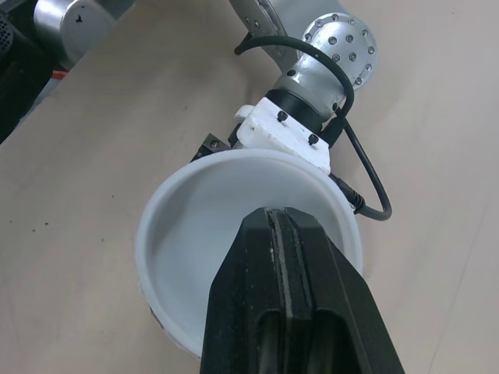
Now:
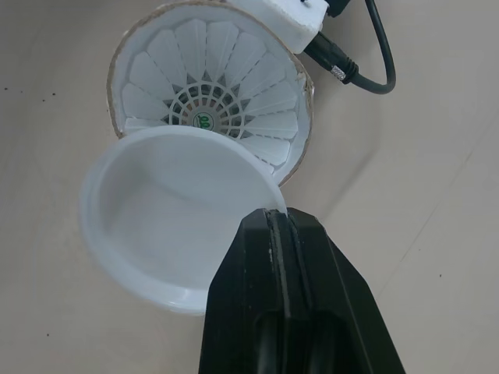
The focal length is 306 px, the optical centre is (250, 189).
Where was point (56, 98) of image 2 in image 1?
[42, 220]
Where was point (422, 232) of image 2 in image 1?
[430, 357]
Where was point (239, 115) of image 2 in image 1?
hidden
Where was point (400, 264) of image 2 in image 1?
out of view
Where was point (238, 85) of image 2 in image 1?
hidden
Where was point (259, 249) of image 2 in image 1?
on the gripper
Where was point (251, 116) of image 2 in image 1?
hidden
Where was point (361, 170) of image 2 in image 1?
hidden
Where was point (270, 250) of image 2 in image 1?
on the gripper
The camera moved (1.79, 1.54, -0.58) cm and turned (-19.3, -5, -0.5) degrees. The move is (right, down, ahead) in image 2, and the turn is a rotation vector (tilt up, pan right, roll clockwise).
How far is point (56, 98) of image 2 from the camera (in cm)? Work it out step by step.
Same point in image 1: (42, 220)
Lens distortion: small
With the camera's turn undone = (42, 220) rotated by (19.3, 5, 0.5) degrees = (75, 115)
Parallax in x = 75 - 56 = 19 px
Pixels from centre = 75 - 250 = -175 px
Depth = (focal length * move right - pixels from centre * move ahead) / parallax = (306 * 1.79 - (-175) * (-0.58)) / 19 = (547.74 - 101.5) / 19 = 446.24 / 19 = 23.5 cm
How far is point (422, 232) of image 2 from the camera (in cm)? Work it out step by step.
Same point in image 1: (430, 357)
Lens distortion: small
With the camera's turn undone = (430, 357) rotated by (19.3, 5, 0.5) degrees = (443, 247)
Parallax in x = 443 - 422 = 21 px
Pixels from centre = 443 - 250 = 193 px
Depth = (focal length * move right - pixels from centre * move ahead) / parallax = (306 * 1.79 - 193 * (-0.58)) / 21 = (547.74 - (-111.94)) / 21 = 659.68 / 21 = 31.4 cm
